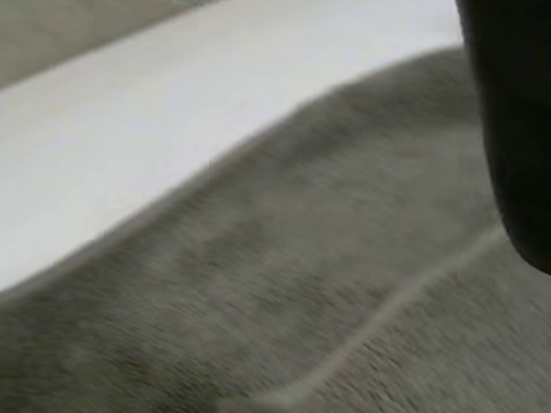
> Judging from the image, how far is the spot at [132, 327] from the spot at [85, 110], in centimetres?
33.0 centimetres
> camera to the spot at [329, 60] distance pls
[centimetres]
51.6 centimetres
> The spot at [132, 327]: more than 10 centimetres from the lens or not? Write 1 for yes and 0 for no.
1
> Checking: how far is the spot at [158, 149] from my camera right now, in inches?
17.3 inches
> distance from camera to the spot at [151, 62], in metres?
0.623 metres
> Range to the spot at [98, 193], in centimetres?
40.4 centimetres
